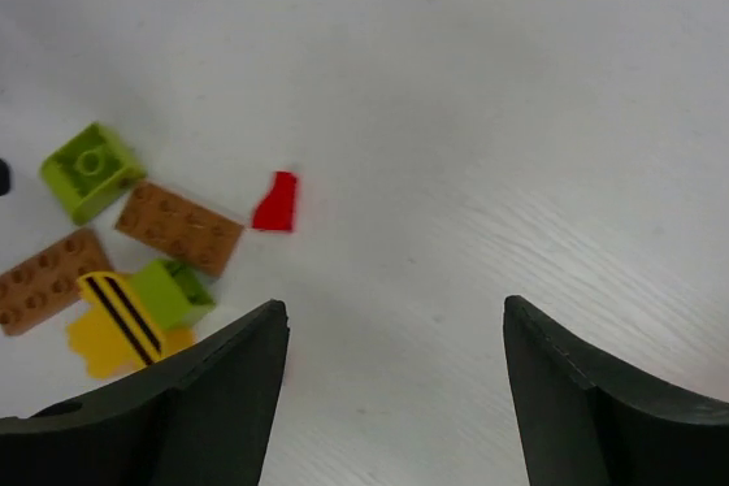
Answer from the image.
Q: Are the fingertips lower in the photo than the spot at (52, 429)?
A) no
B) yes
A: A
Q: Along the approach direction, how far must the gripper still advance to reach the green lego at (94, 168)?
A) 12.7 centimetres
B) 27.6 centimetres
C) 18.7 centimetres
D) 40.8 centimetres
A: A
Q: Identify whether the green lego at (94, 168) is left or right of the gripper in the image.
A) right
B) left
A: B
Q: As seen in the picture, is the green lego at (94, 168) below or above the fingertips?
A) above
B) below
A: A
